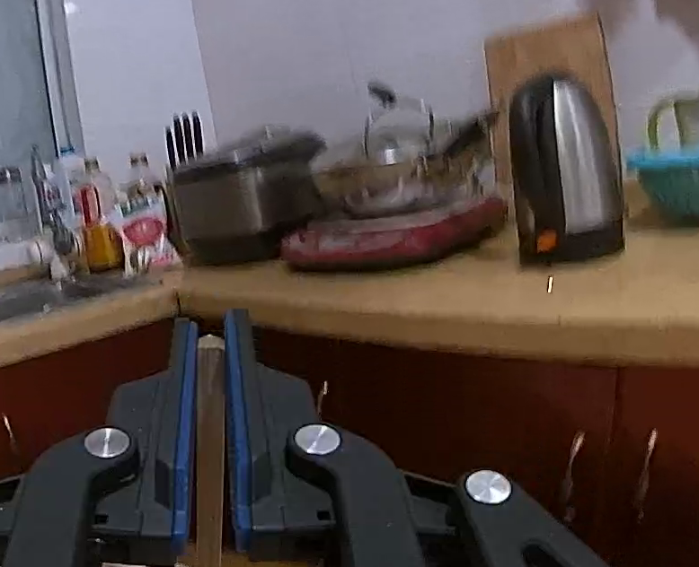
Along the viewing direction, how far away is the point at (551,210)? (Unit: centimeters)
Around 62.2 centimeters

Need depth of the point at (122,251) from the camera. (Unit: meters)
Around 1.173 meters

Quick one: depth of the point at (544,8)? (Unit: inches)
Around 36.0 inches

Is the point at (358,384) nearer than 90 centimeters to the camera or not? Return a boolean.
True

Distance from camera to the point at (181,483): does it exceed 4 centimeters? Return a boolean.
True

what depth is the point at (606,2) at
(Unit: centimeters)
Around 83.5 centimeters

